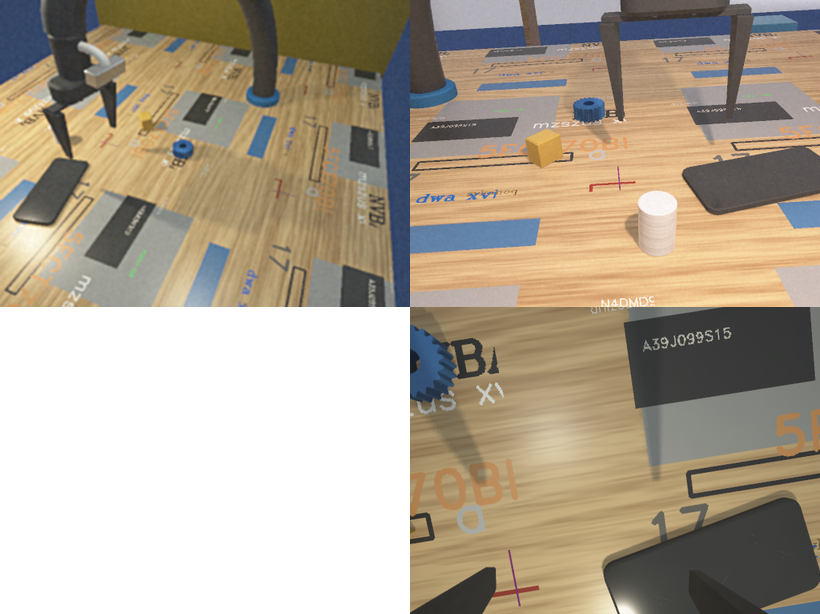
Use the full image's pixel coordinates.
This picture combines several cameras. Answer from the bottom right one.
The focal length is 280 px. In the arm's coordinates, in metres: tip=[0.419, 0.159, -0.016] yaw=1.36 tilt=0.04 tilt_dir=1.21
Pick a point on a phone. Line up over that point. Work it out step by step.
Phone: pixel (726, 552)
Going straight down, the gripper lands at: (589, 544)
Error right in the image ≈ 0.104 m
Error up in the image ≈ -0.003 m
Image right, in the arm's axes = (cos(yaw), sin(yaw)) = (cos(1.36), sin(1.36)) = (0.209, 0.978)
Image up, in the arm's axes = (-sin(yaw), cos(yaw)) = (-0.978, 0.209)
Move = error right × image right + error up × image up = 0.104 × (0.209, 0.978) + (-0.003) × (-0.978, 0.209) = (0.025, 0.101) m
New position = tip + move = (0.419, 0.159) + (0.025, 0.101) = (0.444, 0.260) m
Distance to move = √(0.025² + 0.101²) = 0.104 m
Lined up before moving (within 0.02 m)? 0.104 ≥ 0.02, so no
